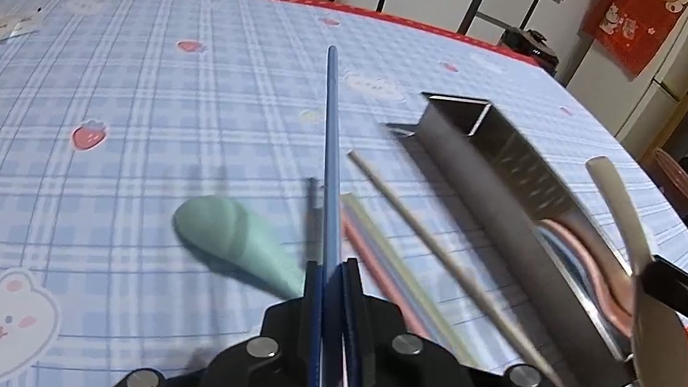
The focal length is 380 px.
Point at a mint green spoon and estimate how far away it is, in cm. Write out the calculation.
Pixel: (216, 225)
Edges: (232, 264), (259, 216)
Span in the image = √((259 - 232)² + (264 - 216)²) = 55 px
Physical span ≈ 2.9 cm
Distance = focal length · physical span / span in the image = 380 · 2.9 / 55 = 20.0 cm
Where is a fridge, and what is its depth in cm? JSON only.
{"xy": [631, 105], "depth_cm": 139.7}
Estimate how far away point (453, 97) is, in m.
0.331
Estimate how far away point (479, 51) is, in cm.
64.1
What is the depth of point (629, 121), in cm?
141.9
